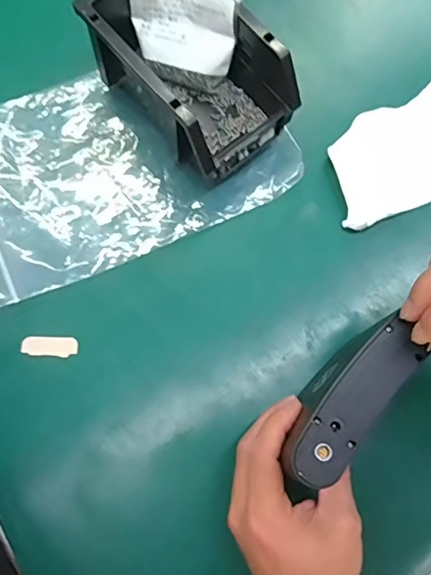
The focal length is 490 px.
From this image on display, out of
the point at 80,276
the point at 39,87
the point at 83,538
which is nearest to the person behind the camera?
the point at 83,538

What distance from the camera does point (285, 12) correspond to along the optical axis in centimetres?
49.0

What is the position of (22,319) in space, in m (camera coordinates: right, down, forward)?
(-0.150, 0.025, 0.375)

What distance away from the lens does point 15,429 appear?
350 millimetres

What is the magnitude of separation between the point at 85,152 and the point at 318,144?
7.82 inches

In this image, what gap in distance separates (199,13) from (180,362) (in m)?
0.27

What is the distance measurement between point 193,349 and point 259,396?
6.2 cm

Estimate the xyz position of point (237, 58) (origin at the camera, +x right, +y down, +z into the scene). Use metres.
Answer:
(0.017, -0.187, 0.420)

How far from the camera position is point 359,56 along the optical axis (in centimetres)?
48.2

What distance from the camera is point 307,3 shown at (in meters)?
0.50

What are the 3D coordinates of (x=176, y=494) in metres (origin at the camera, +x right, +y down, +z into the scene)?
(-0.029, 0.156, 0.353)

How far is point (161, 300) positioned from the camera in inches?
15.14

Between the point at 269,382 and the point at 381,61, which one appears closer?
the point at 269,382

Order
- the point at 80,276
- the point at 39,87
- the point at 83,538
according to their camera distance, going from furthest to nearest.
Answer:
the point at 39,87 > the point at 80,276 > the point at 83,538

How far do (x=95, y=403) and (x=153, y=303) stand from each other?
8.9 cm

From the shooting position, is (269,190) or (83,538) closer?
(83,538)

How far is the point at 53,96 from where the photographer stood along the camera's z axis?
43.9cm

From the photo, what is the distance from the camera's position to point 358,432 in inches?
10.31

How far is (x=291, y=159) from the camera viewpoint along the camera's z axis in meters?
0.43

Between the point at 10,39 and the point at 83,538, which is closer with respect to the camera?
the point at 83,538

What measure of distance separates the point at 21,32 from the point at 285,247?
1.038 feet

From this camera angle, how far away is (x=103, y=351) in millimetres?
371

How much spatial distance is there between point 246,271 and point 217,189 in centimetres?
7.6
